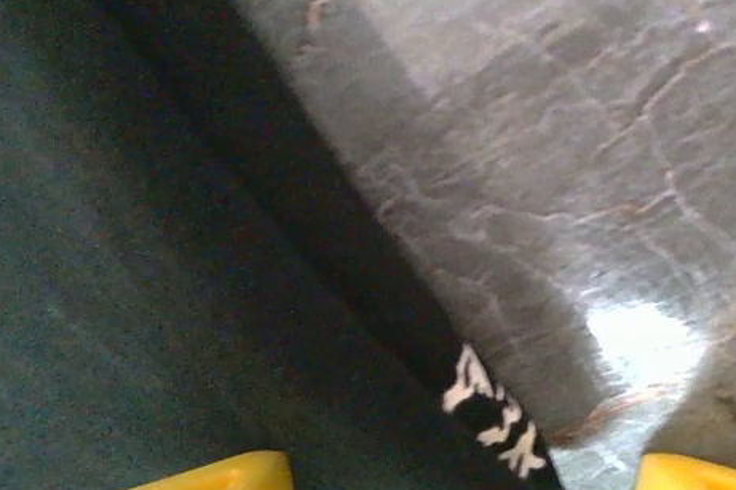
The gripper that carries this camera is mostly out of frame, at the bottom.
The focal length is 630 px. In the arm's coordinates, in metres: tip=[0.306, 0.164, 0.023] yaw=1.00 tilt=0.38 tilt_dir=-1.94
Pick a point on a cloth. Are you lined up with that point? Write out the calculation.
Cloth: pixel (181, 294)
Where the gripper would land: (465, 480)
Gap right in the picture ≈ -0.037 m
Gap up in the picture ≈ 0.031 m
Picture right, in the arm's axes = (cos(yaw), sin(yaw)) = (cos(1.00), sin(1.00)) = (0.540, 0.841)
Picture up, in the arm's axes = (-sin(yaw), cos(yaw)) = (-0.841, 0.540)
Move = gap right × picture right + gap up × picture up = -0.037 × (0.540, 0.841) + 0.031 × (-0.841, 0.540) = (-0.046, -0.014) m
Goal = tip + move = (0.306, 0.164) + (-0.046, -0.014) = (0.260, 0.150) m
Distance to move = √((-0.046)² + (-0.014)²) = 0.048 m
Lined up (within 0.02 m)? 0.048 ≥ 0.02, so no
